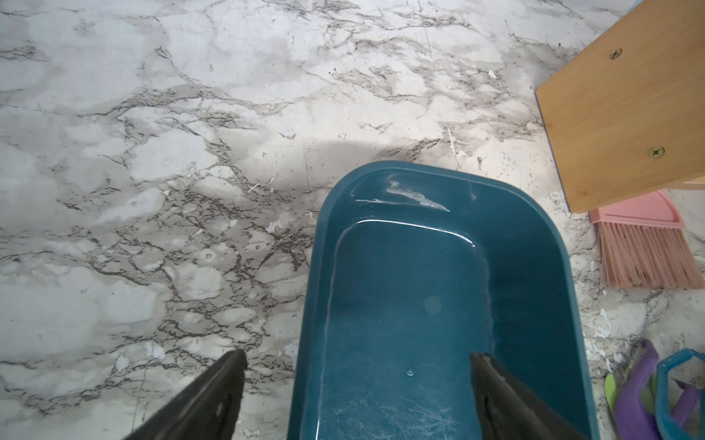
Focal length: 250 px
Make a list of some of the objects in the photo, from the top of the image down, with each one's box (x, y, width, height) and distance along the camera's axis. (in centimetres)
1. teal plastic bin: [288, 162, 311, 278], 20.2 cm
2. purple scissors: [614, 340, 86, 100], 19.0 cm
3. green plastic object: [604, 373, 14, 44], 21.4 cm

